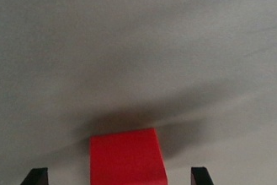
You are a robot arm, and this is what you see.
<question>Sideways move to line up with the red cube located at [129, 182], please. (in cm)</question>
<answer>Right by 0.5 cm</answer>
